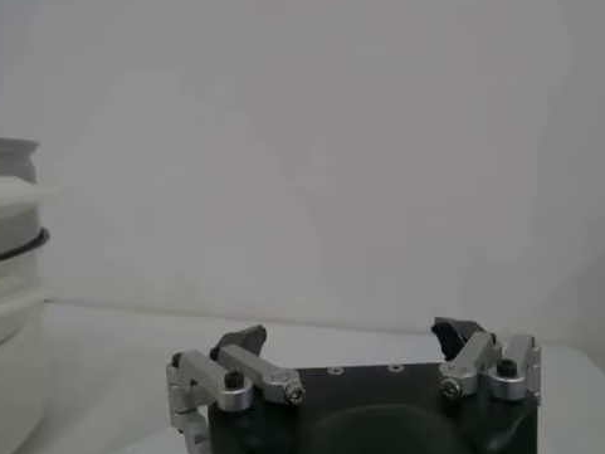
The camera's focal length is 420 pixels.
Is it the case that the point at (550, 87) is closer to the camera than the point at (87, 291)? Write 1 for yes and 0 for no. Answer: 1
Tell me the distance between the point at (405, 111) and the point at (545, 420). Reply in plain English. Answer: It comes to 13.6 inches.
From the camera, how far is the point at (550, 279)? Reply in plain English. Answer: Its depth is about 19.0 inches.
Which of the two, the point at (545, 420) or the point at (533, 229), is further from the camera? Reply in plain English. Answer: The point at (533, 229) lies farther out.
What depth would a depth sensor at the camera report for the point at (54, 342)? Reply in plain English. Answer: About 19.3 inches from the camera.
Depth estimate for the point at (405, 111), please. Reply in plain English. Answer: The point at (405, 111) sits about 18.9 inches away.
